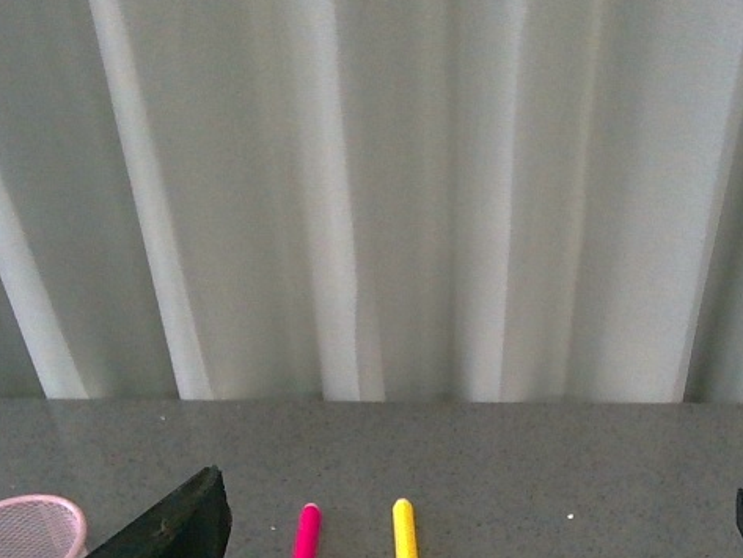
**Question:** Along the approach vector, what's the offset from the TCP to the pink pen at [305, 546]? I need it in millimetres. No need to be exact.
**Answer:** About 256mm

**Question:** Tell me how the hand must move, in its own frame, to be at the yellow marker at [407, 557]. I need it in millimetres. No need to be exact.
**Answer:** 20mm left / 293mm down / 245mm forward

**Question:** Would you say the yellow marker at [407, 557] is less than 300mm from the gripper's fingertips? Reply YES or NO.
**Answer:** NO

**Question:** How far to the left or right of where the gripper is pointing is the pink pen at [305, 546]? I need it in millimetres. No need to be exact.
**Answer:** 97mm left

